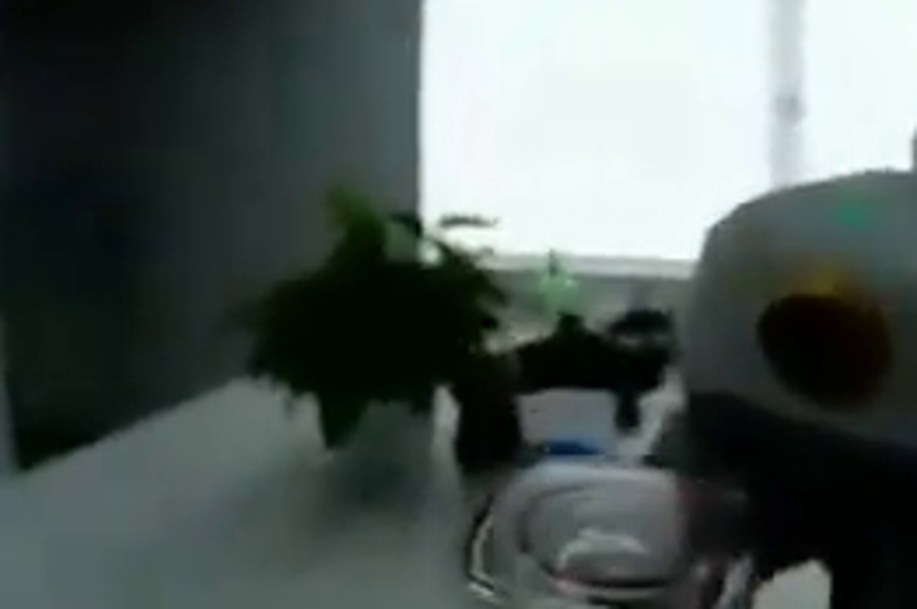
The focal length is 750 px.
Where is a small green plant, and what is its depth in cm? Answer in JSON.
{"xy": [390, 320], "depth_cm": 89.3}
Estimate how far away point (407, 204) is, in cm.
231.9
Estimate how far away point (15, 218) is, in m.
2.562
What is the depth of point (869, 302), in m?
0.125
